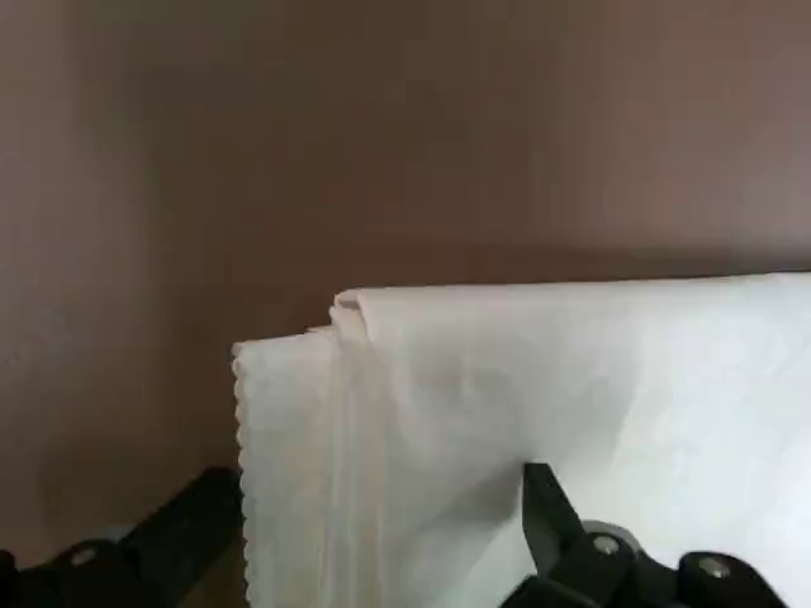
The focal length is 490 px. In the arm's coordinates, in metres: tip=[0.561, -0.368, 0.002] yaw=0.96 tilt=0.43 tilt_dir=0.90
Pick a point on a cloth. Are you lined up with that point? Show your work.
Cloth: at (393, 423)
Spot straight below the gripper: (381, 470)
Offset right in the image ~ -0.003 m
Offset up in the image ~ 0.021 m
Image right, in the arm's axes = (cos(yaw), sin(yaw)) = (cos(0.96), sin(0.96)) = (0.574, 0.819)
Image up, in the arm's axes = (-sin(yaw), cos(yaw)) = (-0.819, 0.574)
Move = offset right * image right + offset up * image up = -0.003 * (0.574, 0.819) + 0.021 * (-0.819, 0.574) = (-0.019, 0.010) m
Goal = tip + move = (0.561, -0.368) + (-0.019, 0.010) = (0.542, -0.358) m
Distance to move = sqrt((-0.019)**2 + 0.010**2) = 0.021 m
Lined up (within 0.02 m)? 0.021 >= 0.02, so no
